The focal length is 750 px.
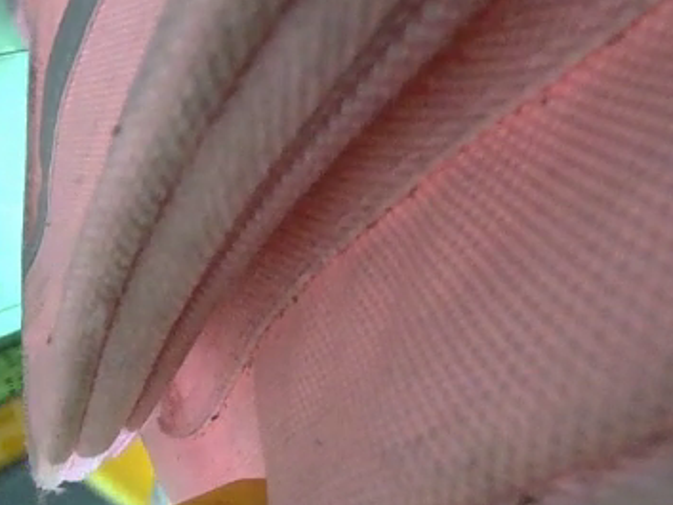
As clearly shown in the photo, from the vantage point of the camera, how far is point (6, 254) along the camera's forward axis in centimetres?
44.3

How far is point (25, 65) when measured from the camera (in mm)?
410

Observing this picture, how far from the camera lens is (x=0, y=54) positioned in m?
0.399

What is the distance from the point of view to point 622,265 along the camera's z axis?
0.189 feet
